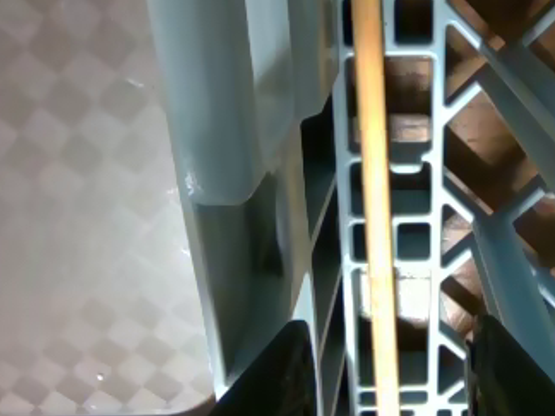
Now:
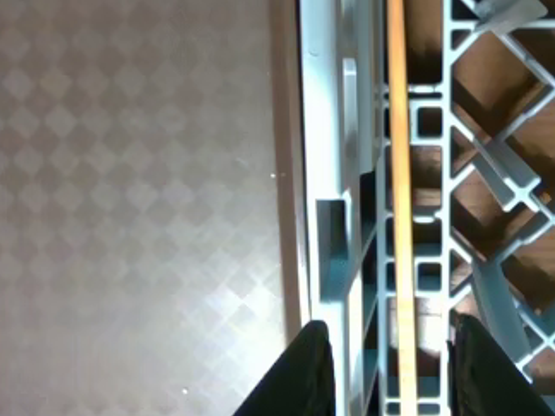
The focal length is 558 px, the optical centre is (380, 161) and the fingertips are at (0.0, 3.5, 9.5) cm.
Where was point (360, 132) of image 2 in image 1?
[296, 48]
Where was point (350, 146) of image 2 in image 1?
[276, 76]
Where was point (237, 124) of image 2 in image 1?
[120, 25]
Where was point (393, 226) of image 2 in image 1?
[360, 176]
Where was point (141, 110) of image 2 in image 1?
out of view
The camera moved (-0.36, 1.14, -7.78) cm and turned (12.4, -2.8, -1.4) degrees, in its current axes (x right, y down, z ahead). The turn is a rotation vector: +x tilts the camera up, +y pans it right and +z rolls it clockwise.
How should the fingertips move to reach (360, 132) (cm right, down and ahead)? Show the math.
Match in image 1: (296, 48)
Lens distortion: small
Corrected for the turn = (296, 48) rotated by (-12.4, 2.8, 1.4) degrees = (326, 169)
Parallax in y = 169 - 132 = 37 px
Pixels from centre = 169 - 161 = 8 px
Depth = (focal length * move down - pixels from centre * move ahead) / parallax = (558 * 1.14 - 8 * (-7.78)) / 37 = (636.12 - (-62.24)) / 37 = 698.36 / 37 = 18.9 cm
Right of the camera = (x - centre x) * depth / focal length = (360 - 380) * 18.9 / 558 = -0.7 cm
Down from the camera = (y - centre y) * depth / focal length = (132 - 161) * 18.9 / 558 = -1.0 cm
From the fingertips = (right, down, depth) - fingertips = (-0.7, -1.0, 18.9) - (0.0, 3.5, 9.5) = (-0.7, -4.5, 9.4) cm
Would closing now pinch that exact spot? no
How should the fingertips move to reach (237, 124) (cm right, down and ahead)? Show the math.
Match in image 1: (120, 25)
Lens distortion: small
Corrected for the turn = (120, 25) rotated by (-12.4, 2.8, 1.4) degrees = (161, 144)
Parallax in x = 161 - 237 = -76 px
Pixels from centre = 161 - 380 = -219 px
Depth = (focal length * move right - pixels from centre * move ahead) / parallax = (558 * (-0.36) - (-219) * (-7.78)) / (-76) = (-200.88 - 1703.82) / (-76) = -1904.7 / (-76) = 25.1 cm
Right of the camera = (x - centre x) * depth / focal length = (237 - 380) * 25.1 / 558 = -6.4 cm
Down from the camera = (y - centre y) * depth / focal length = (124 - 161) * 25.1 / 558 = -1.7 cm
From the fingertips = (right, down, depth) - fingertips = (-6.4, -1.7, 25.1) - (0.0, 3.5, 9.5) = (-6.4, -5.2, 15.6) cm
Would closing now pinch that exact spot? no
